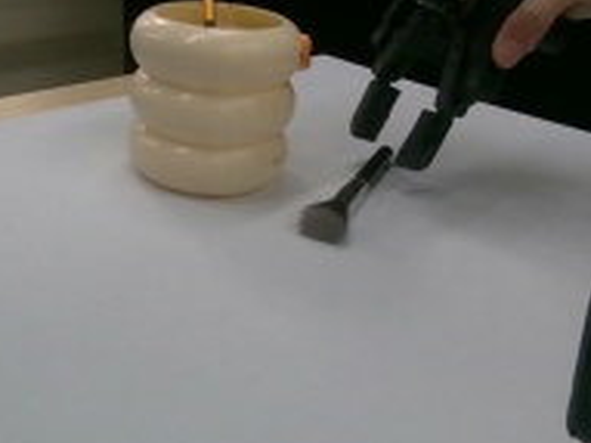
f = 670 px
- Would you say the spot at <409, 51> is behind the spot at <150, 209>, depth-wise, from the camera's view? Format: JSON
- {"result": true}
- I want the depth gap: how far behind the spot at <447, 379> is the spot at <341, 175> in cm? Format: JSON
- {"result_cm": 18.3}
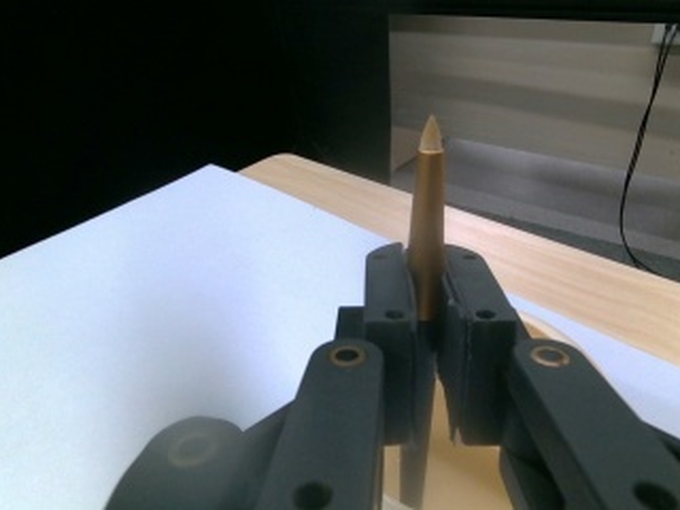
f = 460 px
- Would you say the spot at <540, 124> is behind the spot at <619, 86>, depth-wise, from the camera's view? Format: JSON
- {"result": true}
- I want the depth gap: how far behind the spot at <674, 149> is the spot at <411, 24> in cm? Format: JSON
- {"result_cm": 34.8}
